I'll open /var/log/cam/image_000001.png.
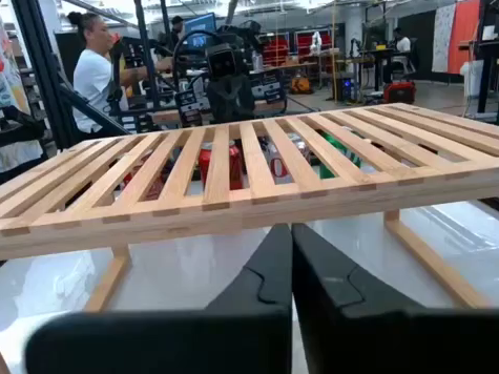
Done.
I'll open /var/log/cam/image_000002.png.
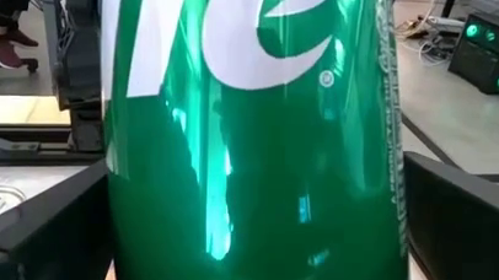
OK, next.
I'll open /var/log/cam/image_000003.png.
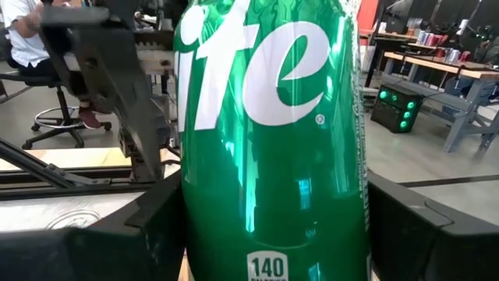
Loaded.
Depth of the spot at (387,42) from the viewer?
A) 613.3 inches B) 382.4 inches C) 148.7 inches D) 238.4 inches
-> C) 148.7 inches
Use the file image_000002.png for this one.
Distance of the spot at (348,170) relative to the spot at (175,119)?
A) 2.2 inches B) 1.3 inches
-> B) 1.3 inches
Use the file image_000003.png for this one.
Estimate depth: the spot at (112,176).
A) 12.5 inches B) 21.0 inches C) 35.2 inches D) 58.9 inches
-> B) 21.0 inches
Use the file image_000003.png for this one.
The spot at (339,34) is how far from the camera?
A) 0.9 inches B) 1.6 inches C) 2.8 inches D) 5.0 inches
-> C) 2.8 inches
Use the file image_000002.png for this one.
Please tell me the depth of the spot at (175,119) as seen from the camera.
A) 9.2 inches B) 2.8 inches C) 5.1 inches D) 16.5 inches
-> B) 2.8 inches
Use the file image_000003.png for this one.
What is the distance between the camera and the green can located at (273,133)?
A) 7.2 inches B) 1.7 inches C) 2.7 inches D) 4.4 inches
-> C) 2.7 inches
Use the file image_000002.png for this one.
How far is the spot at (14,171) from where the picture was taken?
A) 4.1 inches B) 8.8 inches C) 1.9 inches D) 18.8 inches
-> D) 18.8 inches
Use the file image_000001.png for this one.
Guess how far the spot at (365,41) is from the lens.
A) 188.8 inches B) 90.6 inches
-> A) 188.8 inches
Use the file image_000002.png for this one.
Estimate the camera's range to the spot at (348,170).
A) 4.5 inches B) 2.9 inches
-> B) 2.9 inches
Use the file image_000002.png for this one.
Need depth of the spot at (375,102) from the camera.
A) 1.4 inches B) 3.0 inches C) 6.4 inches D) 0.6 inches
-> B) 3.0 inches
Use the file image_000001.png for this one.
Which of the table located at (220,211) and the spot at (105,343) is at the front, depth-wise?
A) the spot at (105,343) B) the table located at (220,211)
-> A) the spot at (105,343)
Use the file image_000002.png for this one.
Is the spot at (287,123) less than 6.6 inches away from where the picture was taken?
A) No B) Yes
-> B) Yes
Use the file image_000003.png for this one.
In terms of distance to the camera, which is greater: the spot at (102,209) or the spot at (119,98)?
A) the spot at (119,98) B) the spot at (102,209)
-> B) the spot at (102,209)
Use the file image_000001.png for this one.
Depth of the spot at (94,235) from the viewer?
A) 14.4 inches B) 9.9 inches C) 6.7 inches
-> C) 6.7 inches
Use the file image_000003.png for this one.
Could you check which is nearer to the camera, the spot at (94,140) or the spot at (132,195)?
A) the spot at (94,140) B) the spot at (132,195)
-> B) the spot at (132,195)
